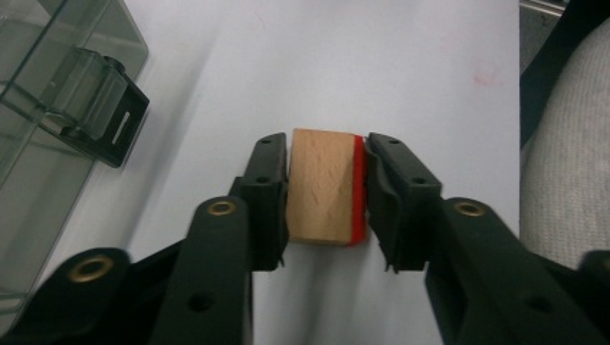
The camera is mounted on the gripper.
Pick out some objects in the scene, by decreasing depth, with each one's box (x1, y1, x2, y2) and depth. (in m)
gray fabric chair: [521, 20, 610, 267]; 0.147 m
clear plastic box: [0, 0, 148, 334]; 0.079 m

